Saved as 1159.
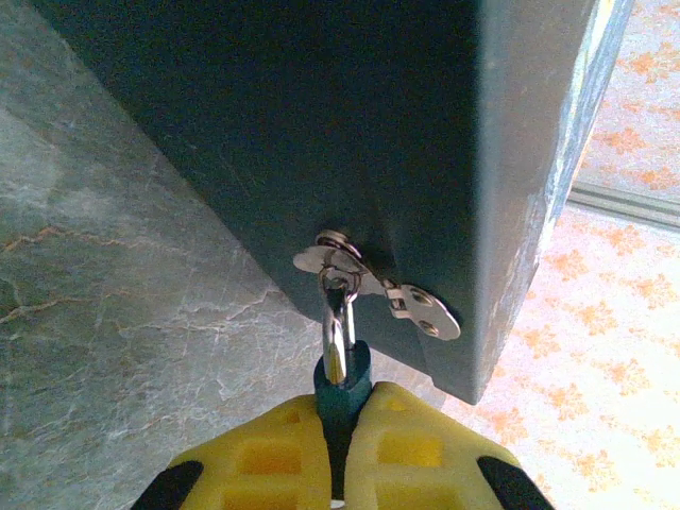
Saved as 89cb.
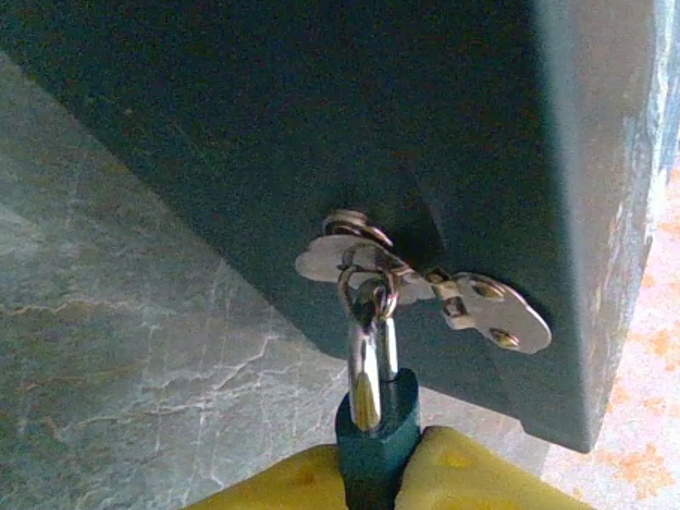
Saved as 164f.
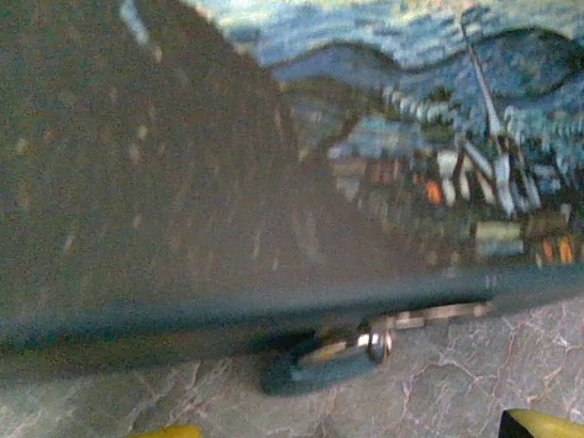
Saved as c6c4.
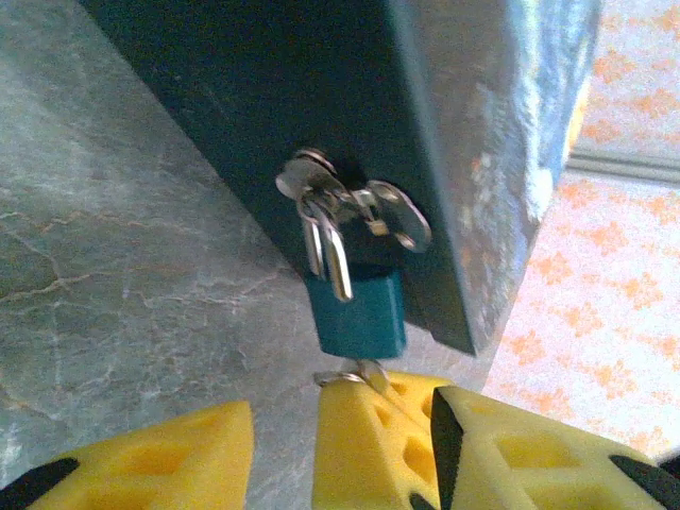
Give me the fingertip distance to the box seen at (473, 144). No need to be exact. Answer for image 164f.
About 58 millimetres.

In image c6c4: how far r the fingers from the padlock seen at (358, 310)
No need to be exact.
About 26 millimetres.

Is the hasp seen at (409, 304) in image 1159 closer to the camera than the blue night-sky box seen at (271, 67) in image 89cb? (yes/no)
No.

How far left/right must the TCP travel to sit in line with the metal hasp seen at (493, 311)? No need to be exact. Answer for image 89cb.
Right by 17 millimetres.

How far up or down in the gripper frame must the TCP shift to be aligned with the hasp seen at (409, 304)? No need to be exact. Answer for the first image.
Up by 25 millimetres.

